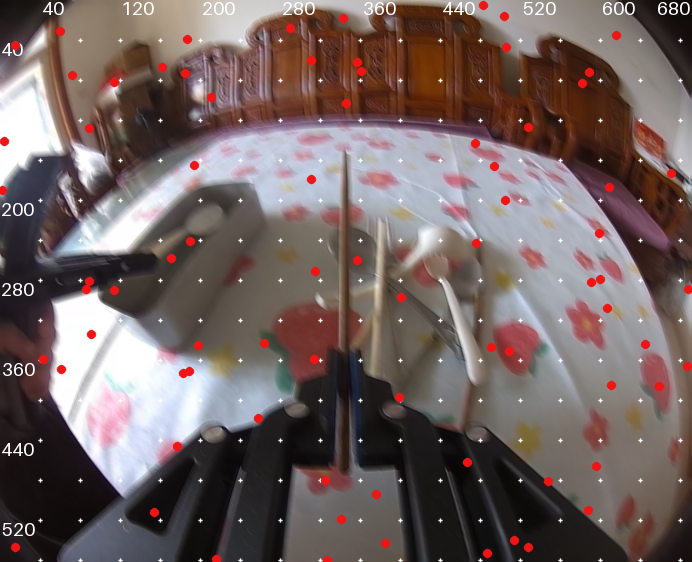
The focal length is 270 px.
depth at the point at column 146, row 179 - 59.3 centimetres
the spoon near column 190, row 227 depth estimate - 26.1 centimetres
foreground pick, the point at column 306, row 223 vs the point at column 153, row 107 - the point at column 306, row 223
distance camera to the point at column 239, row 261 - 27.4 centimetres
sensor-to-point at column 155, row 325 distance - 17.5 centimetres
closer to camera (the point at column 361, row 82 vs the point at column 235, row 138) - the point at column 235, row 138
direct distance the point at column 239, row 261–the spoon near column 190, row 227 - 7.4 centimetres
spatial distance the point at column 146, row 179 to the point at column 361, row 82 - 101.7 centimetres
